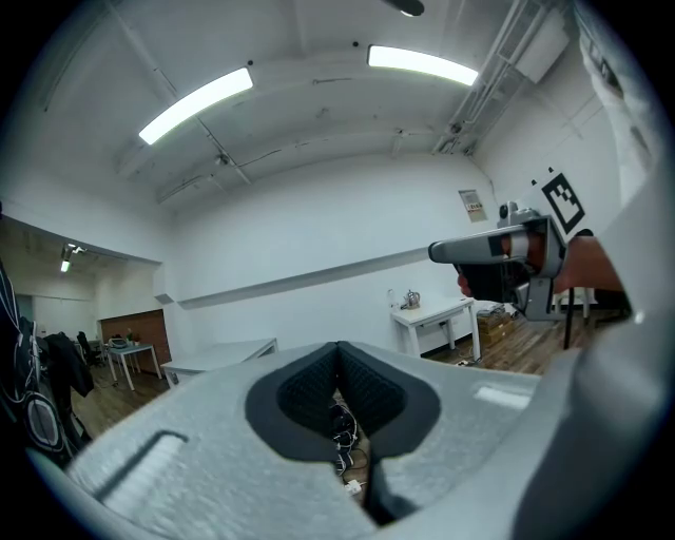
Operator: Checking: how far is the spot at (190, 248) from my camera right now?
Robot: Approx. 6.6 ft
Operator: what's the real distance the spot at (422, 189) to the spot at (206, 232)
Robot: Approx. 10.9 ft
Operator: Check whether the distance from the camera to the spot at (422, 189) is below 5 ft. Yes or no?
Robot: No
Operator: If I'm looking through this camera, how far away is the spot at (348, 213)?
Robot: Approx. 6.6 ft
